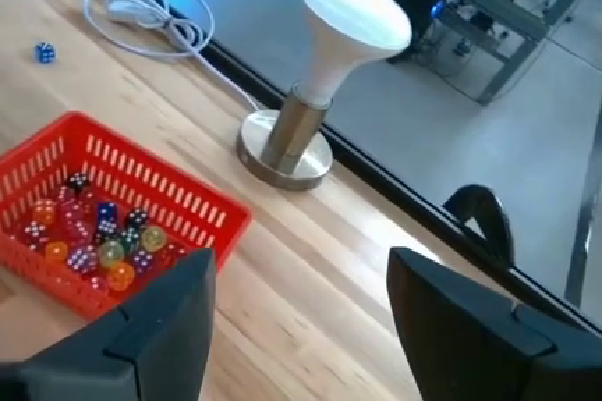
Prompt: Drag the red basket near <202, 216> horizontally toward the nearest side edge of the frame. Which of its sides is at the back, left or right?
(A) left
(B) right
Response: B

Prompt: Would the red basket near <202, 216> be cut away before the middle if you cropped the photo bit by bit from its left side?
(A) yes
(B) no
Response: A

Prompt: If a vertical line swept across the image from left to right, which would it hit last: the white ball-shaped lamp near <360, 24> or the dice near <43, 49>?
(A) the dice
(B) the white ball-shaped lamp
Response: B

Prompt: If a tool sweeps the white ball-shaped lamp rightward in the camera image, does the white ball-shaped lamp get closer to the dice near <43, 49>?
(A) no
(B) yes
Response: A

